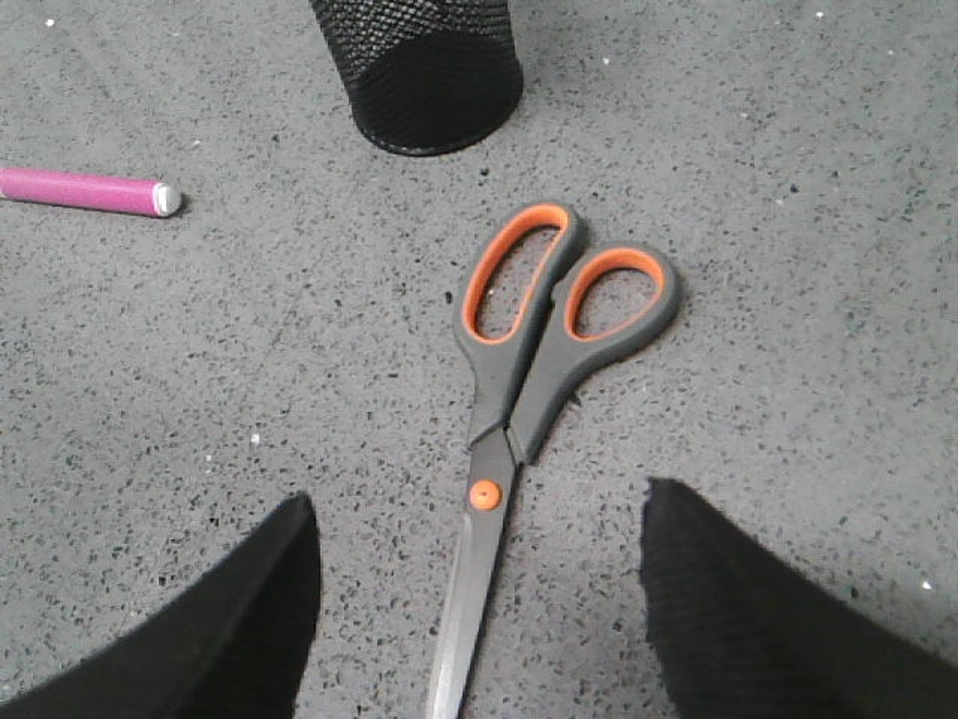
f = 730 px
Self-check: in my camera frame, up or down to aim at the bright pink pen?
up

